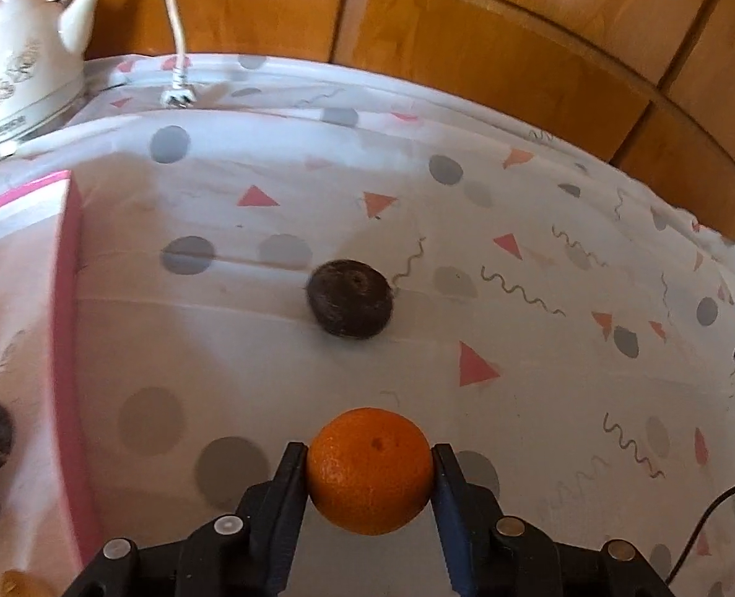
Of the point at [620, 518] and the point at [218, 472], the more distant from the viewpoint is the point at [620, 518].
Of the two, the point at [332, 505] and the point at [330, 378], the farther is the point at [330, 378].
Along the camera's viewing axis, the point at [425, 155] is 30.6 centimetres out.
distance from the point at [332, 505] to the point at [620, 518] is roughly 17.6 centimetres
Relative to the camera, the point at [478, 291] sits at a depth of 23.4 centimetres.
